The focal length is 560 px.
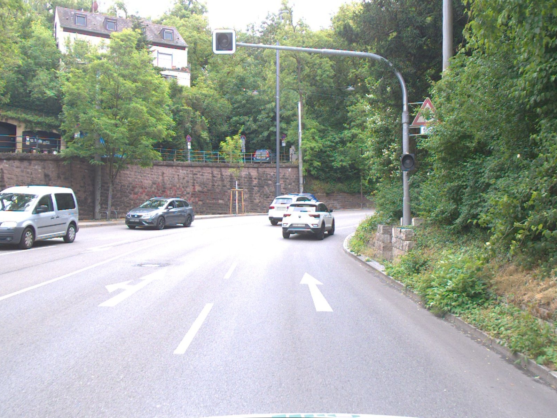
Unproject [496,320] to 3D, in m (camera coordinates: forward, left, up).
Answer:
(6.85, -2.67, -1.31)

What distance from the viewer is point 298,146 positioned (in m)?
55.2

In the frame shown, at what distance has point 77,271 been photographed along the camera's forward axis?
1243 cm

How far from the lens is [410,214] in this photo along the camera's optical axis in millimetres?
15050

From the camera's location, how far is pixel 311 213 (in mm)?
23478

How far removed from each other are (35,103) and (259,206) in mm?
19843

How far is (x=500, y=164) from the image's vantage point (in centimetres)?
932

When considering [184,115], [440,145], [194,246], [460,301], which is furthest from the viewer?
[184,115]

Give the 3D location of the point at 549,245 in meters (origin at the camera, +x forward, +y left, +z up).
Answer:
(7.26, -3.52, -0.45)

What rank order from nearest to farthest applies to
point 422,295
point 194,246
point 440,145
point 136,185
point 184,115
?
1. point 422,295
2. point 440,145
3. point 194,246
4. point 136,185
5. point 184,115

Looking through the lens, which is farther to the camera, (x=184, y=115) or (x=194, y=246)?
(x=184, y=115)

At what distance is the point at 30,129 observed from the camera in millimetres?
42569

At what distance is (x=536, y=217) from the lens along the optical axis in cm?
715

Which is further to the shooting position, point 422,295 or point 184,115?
point 184,115

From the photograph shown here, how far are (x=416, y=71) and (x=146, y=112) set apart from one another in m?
19.1

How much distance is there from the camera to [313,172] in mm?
50776

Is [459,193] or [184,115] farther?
[184,115]

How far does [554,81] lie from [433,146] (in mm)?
4296

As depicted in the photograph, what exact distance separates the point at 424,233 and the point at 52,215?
11.8m

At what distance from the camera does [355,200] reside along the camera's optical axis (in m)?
54.2

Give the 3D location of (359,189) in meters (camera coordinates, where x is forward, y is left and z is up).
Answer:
(54.50, -7.90, 1.83)

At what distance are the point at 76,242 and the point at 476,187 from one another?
14074 mm

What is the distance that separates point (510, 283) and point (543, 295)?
906 millimetres
